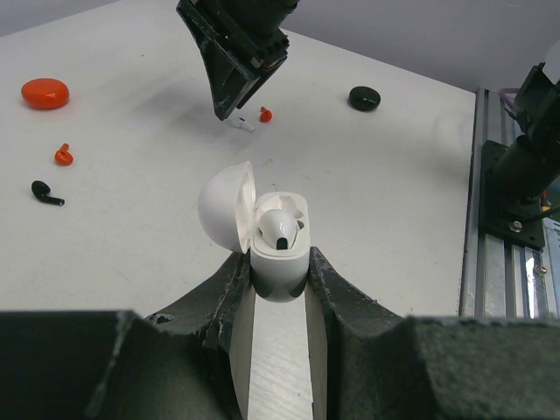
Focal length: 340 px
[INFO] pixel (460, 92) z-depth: 0.623 m.
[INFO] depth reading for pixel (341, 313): 0.077 m.
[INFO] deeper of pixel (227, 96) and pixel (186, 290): Pixel (227, 96).
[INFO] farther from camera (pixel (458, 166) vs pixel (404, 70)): Pixel (404, 70).
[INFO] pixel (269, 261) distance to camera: 0.110 m.
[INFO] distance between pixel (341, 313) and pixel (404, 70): 0.684 m.
